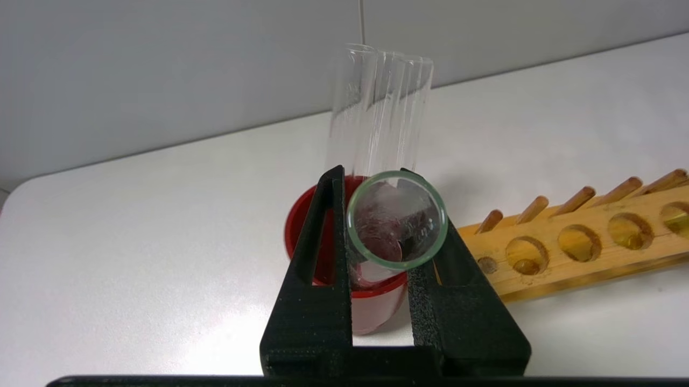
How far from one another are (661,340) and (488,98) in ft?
0.784

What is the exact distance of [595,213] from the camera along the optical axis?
0.646 ft

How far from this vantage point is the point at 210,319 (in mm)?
284

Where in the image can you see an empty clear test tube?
[396, 219]

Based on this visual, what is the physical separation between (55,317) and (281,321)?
34.0cm

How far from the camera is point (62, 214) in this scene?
34.9 centimetres

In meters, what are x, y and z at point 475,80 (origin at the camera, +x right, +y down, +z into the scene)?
(0.141, -0.116, 0.362)

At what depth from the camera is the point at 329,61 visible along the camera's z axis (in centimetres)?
30.8

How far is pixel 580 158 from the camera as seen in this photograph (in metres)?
0.309

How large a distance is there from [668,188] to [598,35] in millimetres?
203

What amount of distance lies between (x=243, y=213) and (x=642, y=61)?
42.7 centimetres

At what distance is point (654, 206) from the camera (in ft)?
0.639

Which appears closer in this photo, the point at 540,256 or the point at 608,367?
the point at 540,256

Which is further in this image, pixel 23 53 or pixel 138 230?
pixel 138 230

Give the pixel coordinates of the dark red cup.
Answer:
(372, 307)

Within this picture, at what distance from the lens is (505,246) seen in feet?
0.637

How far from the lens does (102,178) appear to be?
36.3 cm

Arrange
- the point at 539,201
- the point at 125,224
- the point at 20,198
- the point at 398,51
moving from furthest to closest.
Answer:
the point at 20,198 → the point at 125,224 → the point at 398,51 → the point at 539,201

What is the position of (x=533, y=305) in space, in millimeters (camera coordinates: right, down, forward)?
(145, 87, 260)
